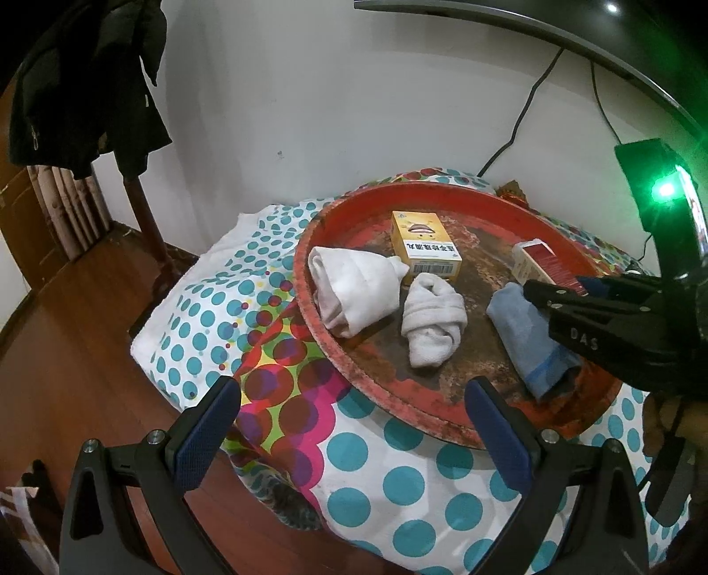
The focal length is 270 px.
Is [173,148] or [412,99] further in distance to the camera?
[173,148]

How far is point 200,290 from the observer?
38.3cm

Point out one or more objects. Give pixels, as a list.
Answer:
- dark coat (83, 88)
- wooden floor (67, 318)

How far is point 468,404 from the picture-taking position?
0.333ft

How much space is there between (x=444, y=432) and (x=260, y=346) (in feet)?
0.468

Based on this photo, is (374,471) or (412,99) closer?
(374,471)

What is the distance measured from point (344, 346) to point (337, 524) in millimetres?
123

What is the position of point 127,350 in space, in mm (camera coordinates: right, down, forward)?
(-982, 218, 872)

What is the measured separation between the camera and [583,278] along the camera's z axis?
0.495ft

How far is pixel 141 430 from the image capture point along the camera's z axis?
66.2 centimetres

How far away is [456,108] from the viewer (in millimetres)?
349

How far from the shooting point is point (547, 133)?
297 millimetres

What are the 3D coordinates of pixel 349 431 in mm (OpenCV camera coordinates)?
(-2, 80, 153)

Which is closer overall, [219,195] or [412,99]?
[412,99]

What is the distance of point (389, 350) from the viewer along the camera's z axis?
0.195 meters

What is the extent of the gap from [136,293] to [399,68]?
146.3cm

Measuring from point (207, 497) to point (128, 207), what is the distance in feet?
5.785

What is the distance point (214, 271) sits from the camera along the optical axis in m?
0.477
